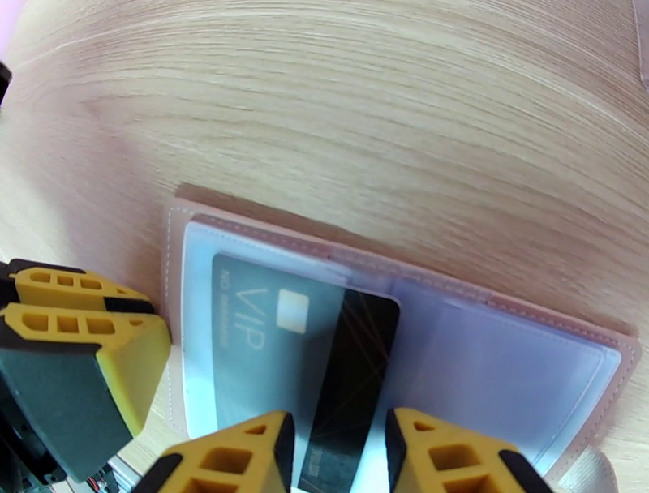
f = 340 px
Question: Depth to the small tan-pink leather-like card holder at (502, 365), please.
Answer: approximately 83 mm

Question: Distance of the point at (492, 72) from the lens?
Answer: approximately 70 mm

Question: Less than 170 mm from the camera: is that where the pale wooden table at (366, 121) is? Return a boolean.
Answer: true

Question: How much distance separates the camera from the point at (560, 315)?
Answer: approximately 76 mm

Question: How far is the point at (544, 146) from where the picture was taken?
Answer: approximately 69 mm

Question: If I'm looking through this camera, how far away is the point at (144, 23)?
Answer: approximately 98 mm

